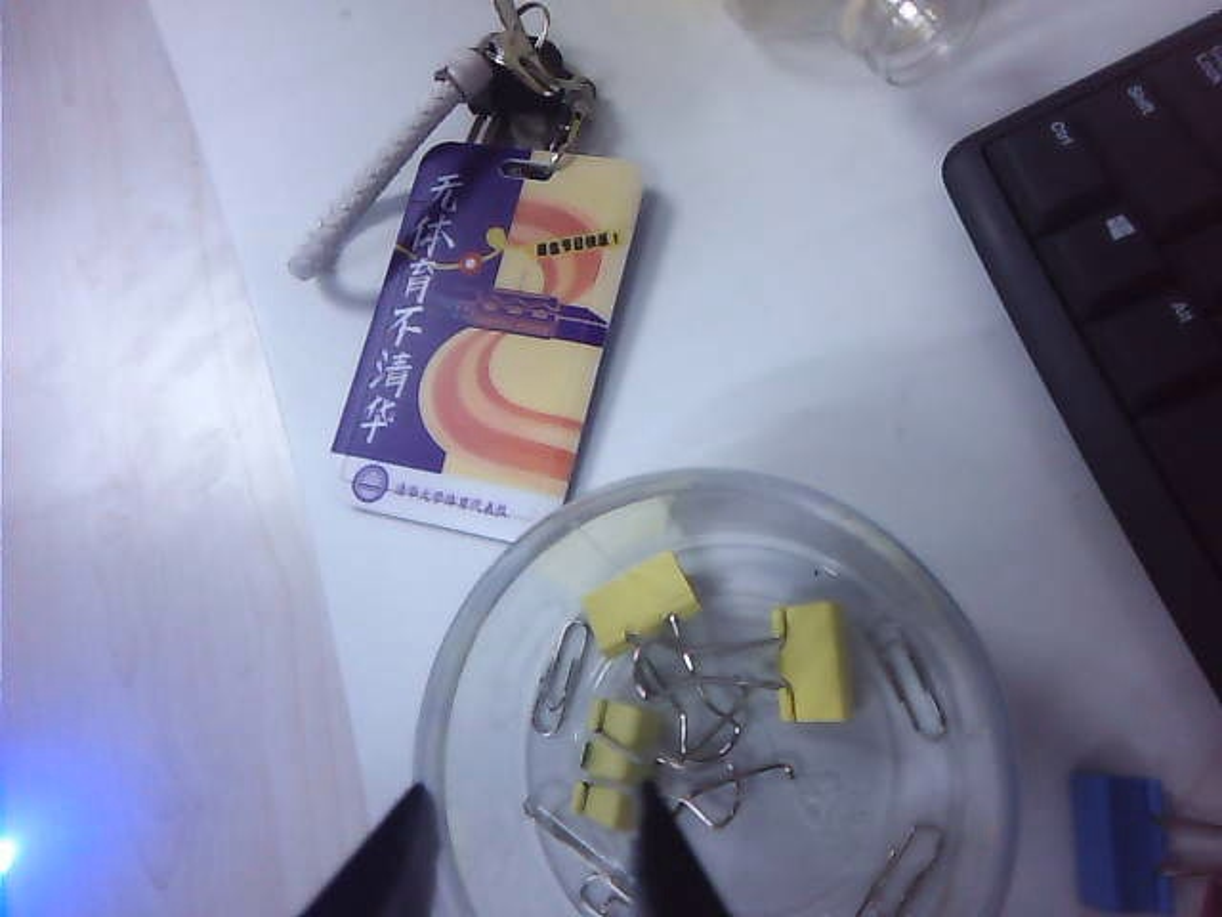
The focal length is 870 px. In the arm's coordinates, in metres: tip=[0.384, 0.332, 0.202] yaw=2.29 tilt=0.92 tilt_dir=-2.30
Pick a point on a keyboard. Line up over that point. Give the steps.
Keyboard: pixel (1089, 195)
Where the gripper would land: (660, 788)
Error right in the image ~ 0.102 m
Error up in the image ~ 0.131 m
Image right, in the arm's axes = (cos(yaw), sin(yaw)) = (cos(2.29), sin(2.29)) = (-0.659, 0.752)
Image up, in the arm's axes = (-sin(yaw), cos(yaw)) = (-0.752, -0.659)
Move = error right * image right + error up * image up = 0.102 * (-0.659, 0.752) + 0.131 * (-0.752, -0.659) = (-0.166, -0.010) m
Goal = tip + move = (0.384, 0.332) + (-0.166, -0.010) = (0.218, 0.322) m
Distance to move = sqrt((-0.166)**2 + (-0.010)**2) = 0.166 m
Lined up to begin with (within 0.02 m)? 0.166 >= 0.02, so no
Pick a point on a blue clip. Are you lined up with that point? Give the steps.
Blue clip: pixel (1117, 810)
Where the gripper would land: (660, 788)
Error right in the image ~ 0.094 m
Error up in the image ~ -0.002 m
Image right, in the arm's axes = (cos(yaw), sin(yaw)) = (cos(2.29), sin(2.29)) = (-0.659, 0.752)
Image up, in the arm's axes = (-sin(yaw), cos(yaw)) = (-0.752, -0.659)
Move = error right * image right + error up * image up = 0.094 * (-0.659, 0.752) + (-0.002) * (-0.752, -0.659) = (-0.060, 0.072) m
Goal = tip + move = (0.384, 0.332) + (-0.060, 0.072) = (0.324, 0.404) m
Distance to move = sqrt((-0.060)**2 + 0.072**2) = 0.094 m
Lined up (within 0.02 m)? 0.094 >= 0.02, so no
